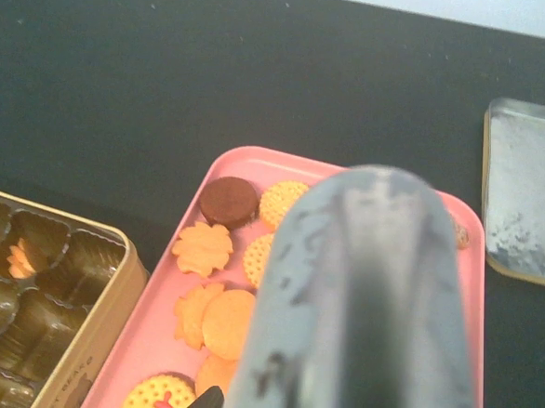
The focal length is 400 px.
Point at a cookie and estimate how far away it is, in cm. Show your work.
Pixel: (227, 198)
Opposite edges: (201, 194), (257, 210)
Span in the image = √((257 − 201)² + (210 − 194)²) = 58 px
Real span ≈ 4.6 cm
Depth = focal length × real span / span in the image = 400 × 4.6 / 58 = 31.7 cm
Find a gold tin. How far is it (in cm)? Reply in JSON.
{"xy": [3, 338], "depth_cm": 22.2}
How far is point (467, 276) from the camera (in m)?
0.289
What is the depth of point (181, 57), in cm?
44.7
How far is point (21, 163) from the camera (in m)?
0.351
